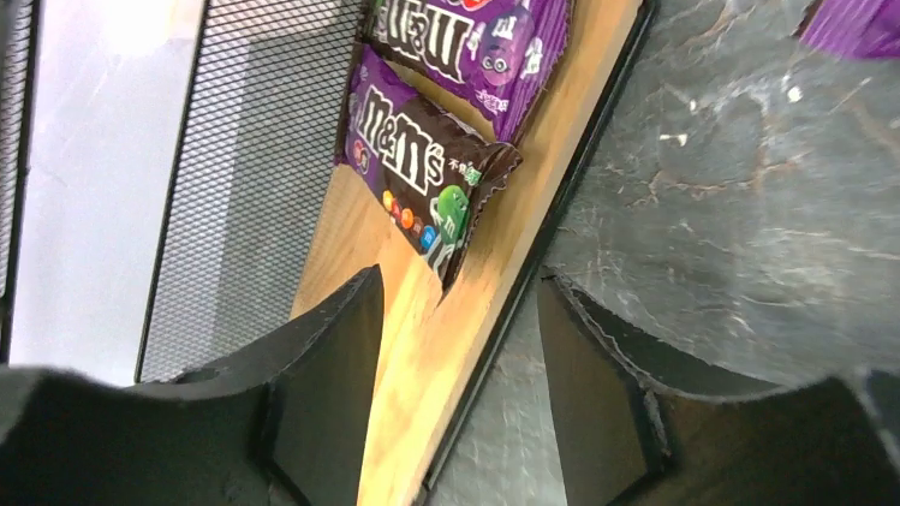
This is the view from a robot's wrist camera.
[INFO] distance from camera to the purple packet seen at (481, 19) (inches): 6.9
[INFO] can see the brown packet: 1.
